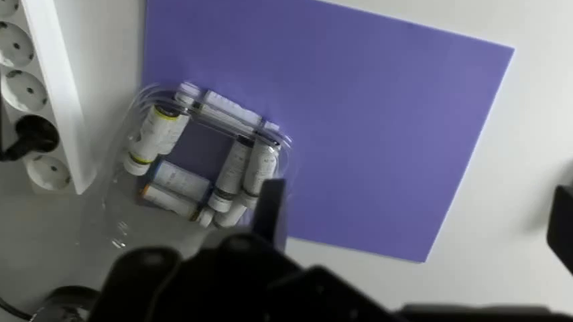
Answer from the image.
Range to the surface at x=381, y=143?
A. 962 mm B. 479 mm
B. 479 mm
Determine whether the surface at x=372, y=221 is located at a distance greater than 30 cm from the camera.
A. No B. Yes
B. Yes
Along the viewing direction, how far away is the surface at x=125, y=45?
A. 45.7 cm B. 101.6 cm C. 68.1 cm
A. 45.7 cm
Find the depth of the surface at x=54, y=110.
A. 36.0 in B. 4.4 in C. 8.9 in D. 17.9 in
D. 17.9 in
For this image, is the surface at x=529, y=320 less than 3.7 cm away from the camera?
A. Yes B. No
B. No
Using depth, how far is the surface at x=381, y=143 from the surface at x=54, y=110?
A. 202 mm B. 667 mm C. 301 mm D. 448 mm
C. 301 mm
